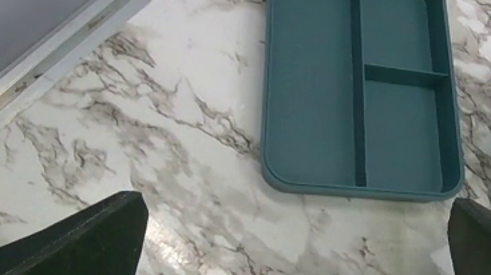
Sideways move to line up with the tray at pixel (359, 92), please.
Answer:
right by 1.7 in
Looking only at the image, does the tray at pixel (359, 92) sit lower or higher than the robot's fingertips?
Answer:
higher
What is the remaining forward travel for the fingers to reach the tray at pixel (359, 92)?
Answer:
8.8 in
